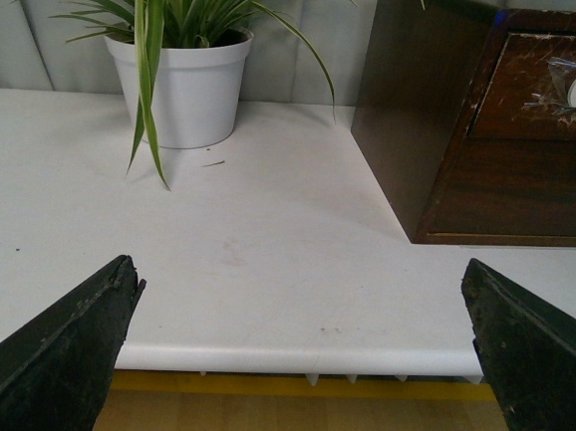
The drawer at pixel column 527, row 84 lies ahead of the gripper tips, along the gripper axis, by 21.5 cm.
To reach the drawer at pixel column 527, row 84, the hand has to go right.
